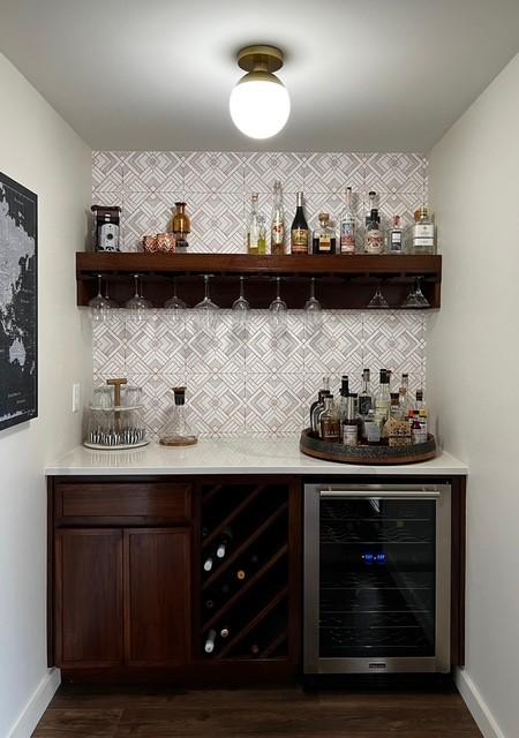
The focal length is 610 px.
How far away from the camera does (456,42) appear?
1.90 m

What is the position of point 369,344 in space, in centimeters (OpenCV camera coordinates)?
(56, -13, 310)

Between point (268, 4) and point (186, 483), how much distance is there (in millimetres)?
1709

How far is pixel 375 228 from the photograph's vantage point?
289 cm

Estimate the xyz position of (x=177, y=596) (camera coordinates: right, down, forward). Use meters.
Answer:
(-0.34, 0.93, 2.48)

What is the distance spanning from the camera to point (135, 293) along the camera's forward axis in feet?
9.82

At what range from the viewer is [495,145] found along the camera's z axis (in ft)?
7.18

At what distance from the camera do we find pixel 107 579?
96.9 inches

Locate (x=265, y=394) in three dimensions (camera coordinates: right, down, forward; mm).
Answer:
(32, 133, 3115)

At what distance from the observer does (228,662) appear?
98.3 inches

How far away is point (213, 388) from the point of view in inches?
122

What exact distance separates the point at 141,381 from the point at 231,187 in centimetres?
108

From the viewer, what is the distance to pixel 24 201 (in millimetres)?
2047

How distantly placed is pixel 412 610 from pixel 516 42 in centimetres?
213

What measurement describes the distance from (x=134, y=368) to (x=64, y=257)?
2.31 ft

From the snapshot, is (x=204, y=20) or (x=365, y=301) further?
(x=365, y=301)

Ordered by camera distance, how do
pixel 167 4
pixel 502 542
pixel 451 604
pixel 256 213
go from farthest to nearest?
pixel 256 213, pixel 451 604, pixel 502 542, pixel 167 4

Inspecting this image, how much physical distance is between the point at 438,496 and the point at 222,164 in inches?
74.7

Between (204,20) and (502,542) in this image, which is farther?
(502,542)

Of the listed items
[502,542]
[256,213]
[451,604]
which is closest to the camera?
[502,542]

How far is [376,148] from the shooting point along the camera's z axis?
9.75 ft

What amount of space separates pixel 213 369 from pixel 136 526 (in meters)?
0.94

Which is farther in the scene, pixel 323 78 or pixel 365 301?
pixel 365 301
